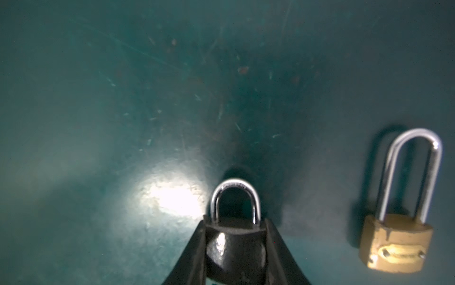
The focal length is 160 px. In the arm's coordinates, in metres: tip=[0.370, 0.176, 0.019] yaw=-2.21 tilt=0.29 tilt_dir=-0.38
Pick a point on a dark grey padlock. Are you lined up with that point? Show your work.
Dark grey padlock: at (236, 251)
Where the gripper would land: (234, 229)
Gap right in the image ~ 0.003 m
Gap up in the image ~ 0.003 m
Image right, in the arm's axes = (cos(yaw), sin(yaw)) = (cos(-2.21), sin(-2.21)) = (-0.597, -0.803)
Image up, in the arm's axes = (-sin(yaw), cos(yaw)) = (0.803, -0.597)
Move = gap right * image right + gap up * image up = 0.003 * (-0.597, -0.803) + 0.003 * (0.803, -0.597) = (0.001, -0.004) m
New position = tip + move = (0.370, 0.176) + (0.001, -0.004) = (0.371, 0.172) m
Distance to move = sqrt(0.001**2 + (-0.004)**2) = 0.004 m
Lined up (within 0.02 m)? 0.004 < 0.02, so yes
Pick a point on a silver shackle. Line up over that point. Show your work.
Silver shackle: at (416, 133)
Where the gripper would land: (234, 229)
Gap right in the image ~ 0.089 m
Gap up in the image ~ 0.054 m
Image right, in the arm's axes = (cos(yaw), sin(yaw)) = (cos(-2.21), sin(-2.21)) = (-0.597, -0.803)
Image up, in the arm's axes = (-sin(yaw), cos(yaw)) = (0.803, -0.597)
Move = gap right * image right + gap up * image up = 0.089 * (-0.597, -0.803) + 0.054 * (0.803, -0.597) = (-0.010, -0.104) m
New position = tip + move = (0.370, 0.176) + (-0.010, -0.104) = (0.360, 0.072) m
Distance to move = sqrt((-0.010)**2 + (-0.104)**2) = 0.104 m
Lined up before moving (within 0.02 m)? 0.104 >= 0.02, so no
